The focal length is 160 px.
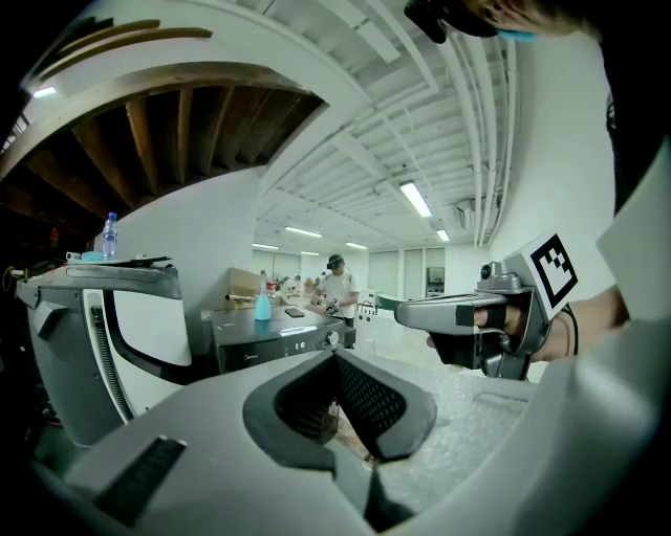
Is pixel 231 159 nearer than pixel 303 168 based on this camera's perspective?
Yes

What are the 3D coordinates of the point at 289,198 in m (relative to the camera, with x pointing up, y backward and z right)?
(1.404, -2.919, -0.892)

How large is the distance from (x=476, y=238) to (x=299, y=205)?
4574 millimetres

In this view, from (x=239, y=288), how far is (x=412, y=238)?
16.515ft

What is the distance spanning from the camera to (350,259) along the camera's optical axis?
5833 millimetres

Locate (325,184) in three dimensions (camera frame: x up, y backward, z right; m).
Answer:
(1.449, -2.524, -0.164)

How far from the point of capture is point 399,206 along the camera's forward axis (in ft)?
10.017

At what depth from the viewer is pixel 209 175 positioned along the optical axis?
1.320 metres

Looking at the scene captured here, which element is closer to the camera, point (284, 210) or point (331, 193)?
point (331, 193)

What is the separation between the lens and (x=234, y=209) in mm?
1665

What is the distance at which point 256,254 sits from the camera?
5.694 meters

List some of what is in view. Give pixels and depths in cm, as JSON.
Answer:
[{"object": "machine", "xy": [278, 341], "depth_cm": 55.2}]

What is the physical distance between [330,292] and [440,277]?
188.03 inches

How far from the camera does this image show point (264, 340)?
0.518m

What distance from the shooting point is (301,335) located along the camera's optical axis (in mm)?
623

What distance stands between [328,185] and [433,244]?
4.516 m

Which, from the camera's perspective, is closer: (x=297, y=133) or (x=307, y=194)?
(x=297, y=133)

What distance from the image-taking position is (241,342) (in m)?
0.466
